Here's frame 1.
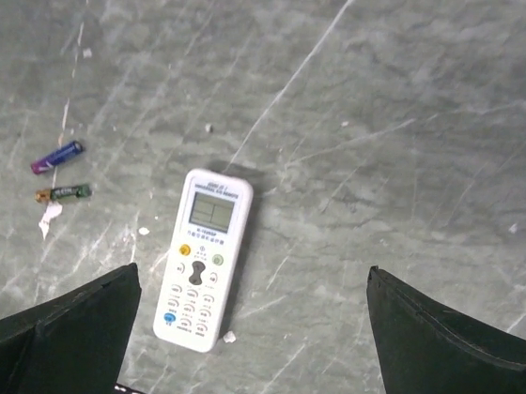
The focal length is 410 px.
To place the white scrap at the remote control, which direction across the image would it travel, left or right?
right
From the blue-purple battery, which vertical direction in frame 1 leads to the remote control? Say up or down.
down
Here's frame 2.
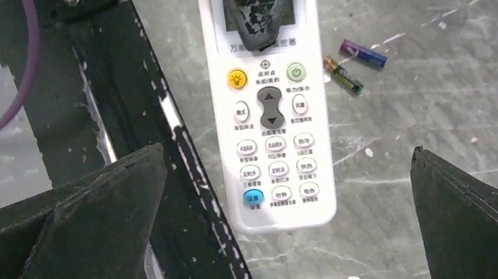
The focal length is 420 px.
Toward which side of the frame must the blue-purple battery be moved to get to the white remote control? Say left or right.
left
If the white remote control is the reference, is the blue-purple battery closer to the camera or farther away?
farther
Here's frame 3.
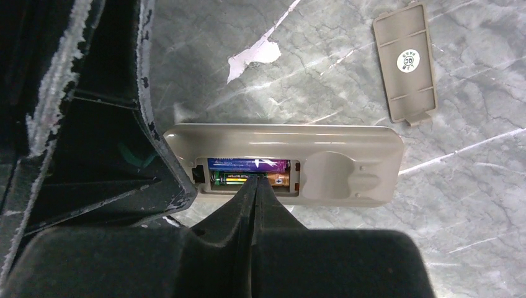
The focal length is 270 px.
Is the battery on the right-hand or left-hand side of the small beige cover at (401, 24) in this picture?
left
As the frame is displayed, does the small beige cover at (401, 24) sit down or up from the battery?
up
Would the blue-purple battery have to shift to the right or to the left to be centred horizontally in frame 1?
right
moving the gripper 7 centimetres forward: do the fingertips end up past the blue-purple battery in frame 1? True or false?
false
